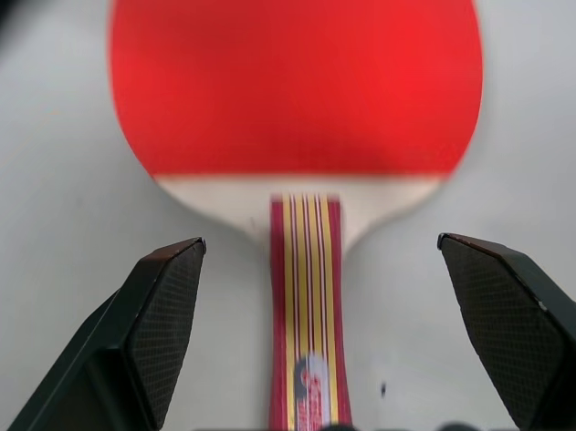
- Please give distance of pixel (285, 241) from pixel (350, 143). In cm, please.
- I get 4.7 centimetres.
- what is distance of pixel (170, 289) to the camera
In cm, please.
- Around 7.5 centimetres.
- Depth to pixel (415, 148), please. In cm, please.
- Somewhere near 14.5 centimetres.
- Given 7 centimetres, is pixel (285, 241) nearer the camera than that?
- no
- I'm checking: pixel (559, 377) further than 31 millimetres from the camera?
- yes
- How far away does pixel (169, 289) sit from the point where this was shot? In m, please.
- Around 0.075 metres.
